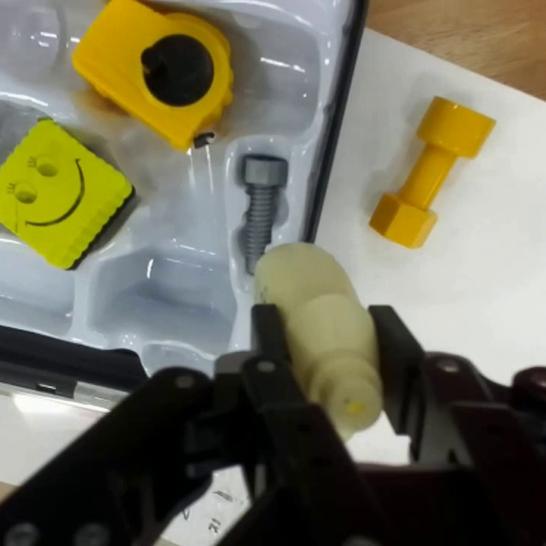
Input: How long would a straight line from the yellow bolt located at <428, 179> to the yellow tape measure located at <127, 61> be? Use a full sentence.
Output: The yellow bolt located at <428, 179> and the yellow tape measure located at <127, 61> sit about 14.6 cm from each other.
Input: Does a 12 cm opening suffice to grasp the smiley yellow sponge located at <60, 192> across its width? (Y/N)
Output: Y
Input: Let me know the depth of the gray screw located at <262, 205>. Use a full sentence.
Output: The gray screw located at <262, 205> appears at a camera distance of 24.2 cm.
